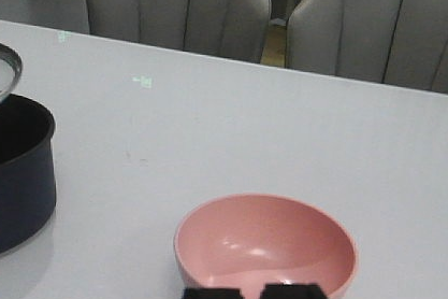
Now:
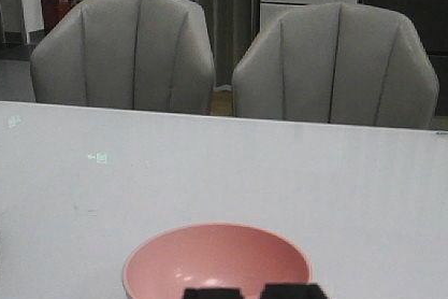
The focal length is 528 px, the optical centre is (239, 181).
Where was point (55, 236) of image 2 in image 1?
[108, 183]
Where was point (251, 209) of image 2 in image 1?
[299, 173]
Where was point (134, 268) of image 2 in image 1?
[185, 232]
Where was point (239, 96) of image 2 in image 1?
[293, 42]
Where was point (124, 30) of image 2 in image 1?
out of view
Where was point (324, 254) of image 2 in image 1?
[368, 230]
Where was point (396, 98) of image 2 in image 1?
out of view
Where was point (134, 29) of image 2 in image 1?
out of view
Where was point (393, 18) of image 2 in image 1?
out of view
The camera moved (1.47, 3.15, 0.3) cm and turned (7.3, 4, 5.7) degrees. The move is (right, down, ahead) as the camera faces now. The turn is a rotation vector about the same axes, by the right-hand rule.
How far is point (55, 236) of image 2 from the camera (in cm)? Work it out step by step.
Same point in image 1: (108, 183)
Lens distortion: small
Corrected for the turn = (108, 183) rotated by (-7.3, -4, -5.7) degrees = (71, 267)
Disparity in y = 267 - 236 = 31 px
Pixels from centre = 267 - 181 = 86 px
Depth = (focal length × move down - pixels from centre × move ahead) / disparity = (528 × 3.15 - 86 × 0.3) / 31 = (1663.2 - 25.8) / 31 = 1637.4 / 31 = 52.8 cm
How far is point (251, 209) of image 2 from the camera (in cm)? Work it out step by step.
Same point in image 1: (299, 173)
Lens distortion: small
Corrected for the turn = (299, 173) rotated by (-7.3, -4, -5.7) degrees = (264, 236)
Disparity in y = 236 - 209 = 27 px
Pixels from centre = 236 - 181 = 55 px
Depth = (focal length × move down - pixels from centre × move ahead) / disparity = (528 × 3.15 - 55 × 0.3) / 27 = (1663.2 - 16.5) / 27 = 1646.7 / 27 = 61.0 cm
